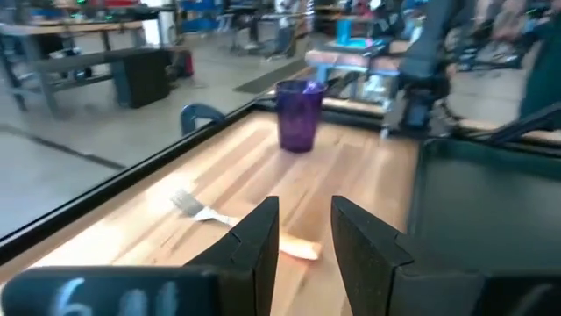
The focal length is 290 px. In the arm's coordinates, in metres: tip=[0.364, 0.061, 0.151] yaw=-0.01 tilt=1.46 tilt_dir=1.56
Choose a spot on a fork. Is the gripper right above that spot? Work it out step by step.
Fork: pixel (188, 206)
Going straight down, the gripper lands: below the picture
Error right in the picture ≈ -0.128 m
Error up in the picture ≈ 0.215 m
Picture right, in the arm's axes = (cos(yaw), sin(yaw)) = (cos(-0.01), sin(-0.01)) = (1.000, -0.010)
Picture up, in the arm's axes = (-sin(yaw), cos(yaw)) = (0.010, 1.000)
Move = error right * picture right + error up * picture up = -0.128 * (1.000, -0.010) + 0.215 * (0.010, 1.000) = (-0.126, 0.216) m
Goal = tip + move = (0.364, 0.061) + (-0.126, 0.216) = (0.238, 0.277) m
Length of the move = sqrt((-0.126)^2 + 0.216^2) = 0.250 m
Lined up (within 0.02 m)? 0.250 >= 0.02, so no
